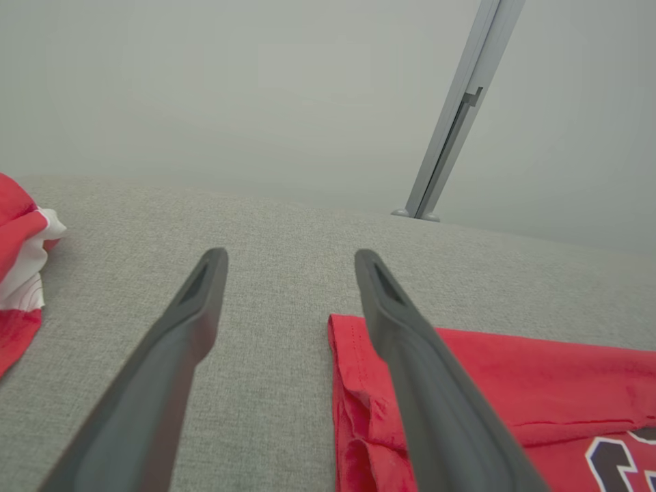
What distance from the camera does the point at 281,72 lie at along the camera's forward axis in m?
0.570

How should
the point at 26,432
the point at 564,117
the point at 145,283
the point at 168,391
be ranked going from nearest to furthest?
the point at 168,391 < the point at 26,432 < the point at 145,283 < the point at 564,117

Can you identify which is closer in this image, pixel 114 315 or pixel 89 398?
pixel 89 398

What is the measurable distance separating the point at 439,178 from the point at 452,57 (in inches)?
8.87

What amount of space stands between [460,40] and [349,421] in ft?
2.010

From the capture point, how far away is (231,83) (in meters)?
0.575

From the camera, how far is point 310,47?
55.0 centimetres

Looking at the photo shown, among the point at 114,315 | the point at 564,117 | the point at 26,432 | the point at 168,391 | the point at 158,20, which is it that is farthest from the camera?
the point at 564,117

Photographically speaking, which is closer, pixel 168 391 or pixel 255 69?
pixel 168 391

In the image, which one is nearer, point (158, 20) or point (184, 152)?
point (158, 20)

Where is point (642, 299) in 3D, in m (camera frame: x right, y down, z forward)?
(0.318, 0.054, 0.354)

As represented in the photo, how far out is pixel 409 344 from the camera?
0.074 meters

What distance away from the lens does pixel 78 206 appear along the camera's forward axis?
30.7 cm

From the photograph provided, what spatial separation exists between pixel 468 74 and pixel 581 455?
0.584 m

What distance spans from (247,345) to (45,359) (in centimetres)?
11.3

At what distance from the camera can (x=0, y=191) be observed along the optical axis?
0.193m

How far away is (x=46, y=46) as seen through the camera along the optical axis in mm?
522

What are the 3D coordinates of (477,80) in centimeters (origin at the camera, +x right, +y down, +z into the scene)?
(26.2, -29.2, 59.6)

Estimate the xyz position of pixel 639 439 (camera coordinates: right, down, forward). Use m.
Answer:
(0.185, 0.115, 0.205)

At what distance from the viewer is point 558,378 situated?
22.1 centimetres

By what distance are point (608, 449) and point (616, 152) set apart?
2.275ft

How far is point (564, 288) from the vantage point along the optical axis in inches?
13.43

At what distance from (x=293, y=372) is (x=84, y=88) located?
2.206 ft
